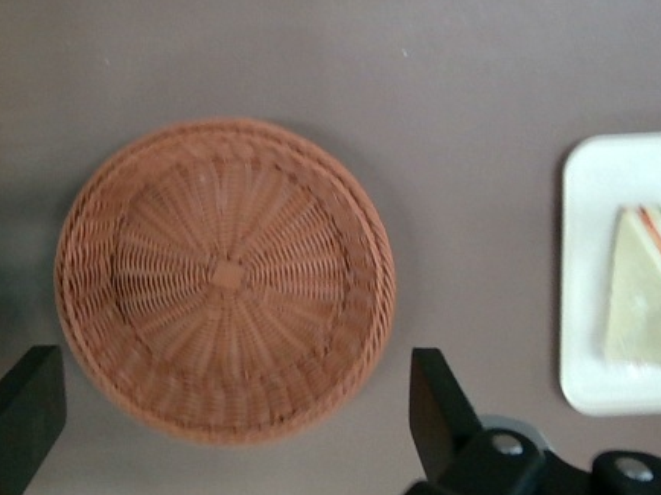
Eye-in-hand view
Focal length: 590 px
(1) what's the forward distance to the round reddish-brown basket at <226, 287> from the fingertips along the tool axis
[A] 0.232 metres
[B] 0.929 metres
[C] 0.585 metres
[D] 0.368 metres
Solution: [D]
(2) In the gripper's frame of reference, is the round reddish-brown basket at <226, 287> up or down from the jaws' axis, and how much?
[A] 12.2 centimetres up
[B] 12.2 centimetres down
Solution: [B]
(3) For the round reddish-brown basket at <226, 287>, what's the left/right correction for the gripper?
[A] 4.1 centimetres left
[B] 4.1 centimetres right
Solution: [A]
